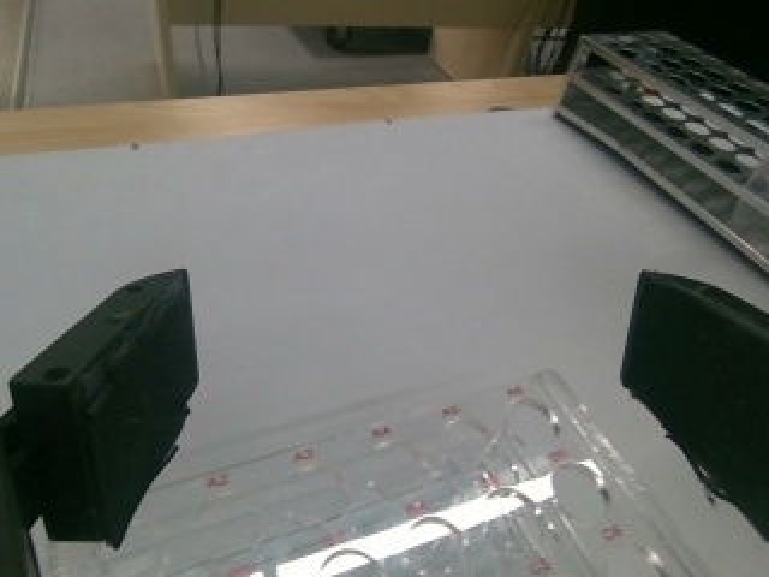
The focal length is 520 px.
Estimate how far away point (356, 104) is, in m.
0.493
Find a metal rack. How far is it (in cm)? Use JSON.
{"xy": [690, 147], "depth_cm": 38.5}
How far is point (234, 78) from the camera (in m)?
1.937
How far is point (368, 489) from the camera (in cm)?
14.5
